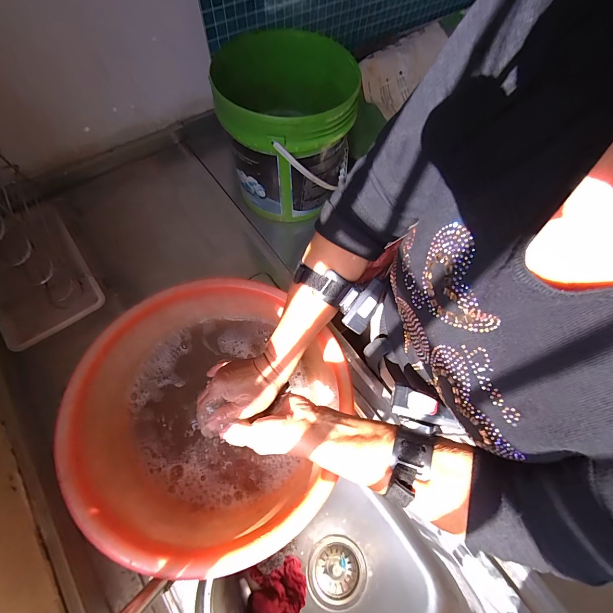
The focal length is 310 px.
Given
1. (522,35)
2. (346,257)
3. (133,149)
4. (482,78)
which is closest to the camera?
(522,35)

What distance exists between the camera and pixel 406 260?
0.299m

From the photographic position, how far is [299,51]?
55.3 centimetres

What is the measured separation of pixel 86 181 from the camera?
26.13 inches

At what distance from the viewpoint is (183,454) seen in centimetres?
47.0

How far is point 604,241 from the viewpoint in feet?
0.526

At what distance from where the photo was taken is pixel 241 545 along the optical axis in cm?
34.2

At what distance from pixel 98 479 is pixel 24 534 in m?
0.093

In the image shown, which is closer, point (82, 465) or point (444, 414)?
point (444, 414)

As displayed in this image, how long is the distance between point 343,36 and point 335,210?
77.5 cm

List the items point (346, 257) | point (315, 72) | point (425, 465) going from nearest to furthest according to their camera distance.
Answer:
point (425, 465)
point (346, 257)
point (315, 72)

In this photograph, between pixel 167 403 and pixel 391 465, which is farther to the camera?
pixel 167 403

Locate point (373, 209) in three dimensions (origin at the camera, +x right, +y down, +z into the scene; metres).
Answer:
(0.068, -0.097, 0.307)

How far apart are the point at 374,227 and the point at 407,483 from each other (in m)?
0.252

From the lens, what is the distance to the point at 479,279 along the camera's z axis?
216 mm

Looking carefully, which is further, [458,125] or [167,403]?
[167,403]

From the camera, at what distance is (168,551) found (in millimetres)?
338

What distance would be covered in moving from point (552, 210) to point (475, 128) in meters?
0.077

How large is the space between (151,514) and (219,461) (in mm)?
103

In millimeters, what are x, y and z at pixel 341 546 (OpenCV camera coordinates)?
(70, 482, 614)

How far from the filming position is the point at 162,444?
18.71 inches

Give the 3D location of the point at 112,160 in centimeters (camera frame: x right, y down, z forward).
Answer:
(-42.7, -32.2, 67.2)

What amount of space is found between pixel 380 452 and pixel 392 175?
26.1 centimetres
